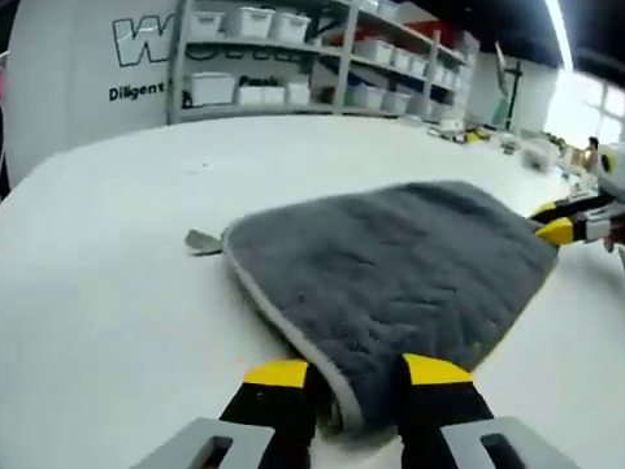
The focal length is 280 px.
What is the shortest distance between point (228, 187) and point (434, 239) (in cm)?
25.5

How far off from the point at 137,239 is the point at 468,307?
274mm

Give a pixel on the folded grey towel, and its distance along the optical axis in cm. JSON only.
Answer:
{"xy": [387, 269], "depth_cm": 16.0}

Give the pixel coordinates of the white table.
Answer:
[76,278]

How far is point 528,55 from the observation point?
3025mm

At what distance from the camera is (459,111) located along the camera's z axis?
3.904 meters

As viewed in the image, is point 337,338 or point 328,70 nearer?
point 337,338

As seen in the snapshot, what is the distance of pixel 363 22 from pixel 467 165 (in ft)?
8.844

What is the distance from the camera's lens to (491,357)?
133 mm

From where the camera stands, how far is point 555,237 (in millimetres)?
225

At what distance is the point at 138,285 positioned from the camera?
0.174 metres

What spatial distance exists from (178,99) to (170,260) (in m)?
1.948

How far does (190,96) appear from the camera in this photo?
1.851m

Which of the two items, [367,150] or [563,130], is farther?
[563,130]

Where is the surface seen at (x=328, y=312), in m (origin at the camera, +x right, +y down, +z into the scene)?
(0.007, 0.037, 0.129)

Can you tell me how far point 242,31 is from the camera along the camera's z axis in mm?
1545

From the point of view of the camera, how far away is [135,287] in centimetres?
17.0

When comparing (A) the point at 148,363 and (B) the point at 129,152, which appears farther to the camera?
(B) the point at 129,152

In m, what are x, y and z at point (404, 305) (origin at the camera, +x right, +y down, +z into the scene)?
(0.047, 0.037, 0.135)
